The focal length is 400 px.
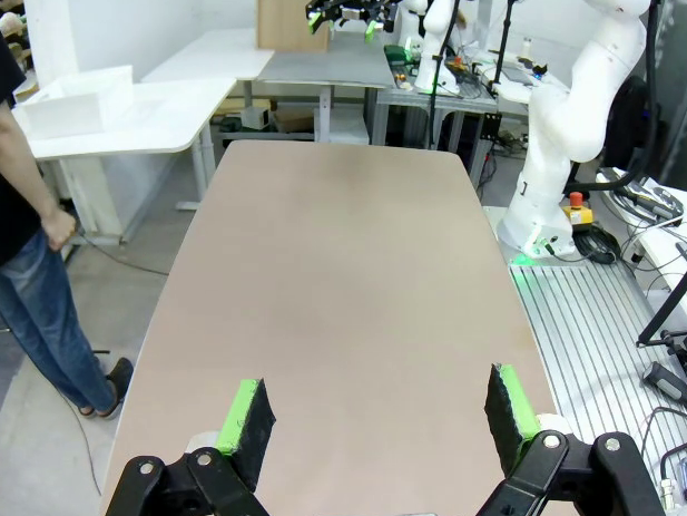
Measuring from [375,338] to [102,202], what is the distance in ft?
6.25

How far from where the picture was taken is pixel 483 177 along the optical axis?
253.2cm

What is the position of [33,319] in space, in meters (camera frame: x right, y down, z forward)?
(-0.903, 0.175, 0.923)

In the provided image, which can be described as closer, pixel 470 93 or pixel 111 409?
pixel 111 409

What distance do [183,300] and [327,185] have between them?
1.337ft

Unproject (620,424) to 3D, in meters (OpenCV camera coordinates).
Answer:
(0.537, 0.322, 0.606)

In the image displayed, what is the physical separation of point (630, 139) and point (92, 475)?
3.52m

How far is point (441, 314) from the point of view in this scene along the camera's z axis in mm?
617

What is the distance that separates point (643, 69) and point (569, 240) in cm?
299.3

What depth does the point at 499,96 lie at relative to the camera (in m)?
1.85

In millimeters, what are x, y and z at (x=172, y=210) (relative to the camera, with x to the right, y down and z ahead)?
(-1053, -295, 2319)

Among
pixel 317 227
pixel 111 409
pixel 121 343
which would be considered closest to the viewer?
pixel 317 227

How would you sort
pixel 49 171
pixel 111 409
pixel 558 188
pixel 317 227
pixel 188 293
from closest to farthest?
pixel 188 293 → pixel 317 227 → pixel 558 188 → pixel 111 409 → pixel 49 171

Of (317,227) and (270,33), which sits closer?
(317,227)

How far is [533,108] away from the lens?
0.80 meters

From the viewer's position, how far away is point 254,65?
1.92 metres

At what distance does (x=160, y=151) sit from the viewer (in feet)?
3.34

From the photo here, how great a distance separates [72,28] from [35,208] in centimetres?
114.5

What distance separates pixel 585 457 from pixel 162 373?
1.771 ft

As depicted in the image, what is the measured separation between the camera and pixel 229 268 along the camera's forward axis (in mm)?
667

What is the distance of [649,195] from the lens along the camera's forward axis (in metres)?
1.01

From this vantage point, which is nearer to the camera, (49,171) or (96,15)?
(96,15)

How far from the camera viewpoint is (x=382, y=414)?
49.0cm
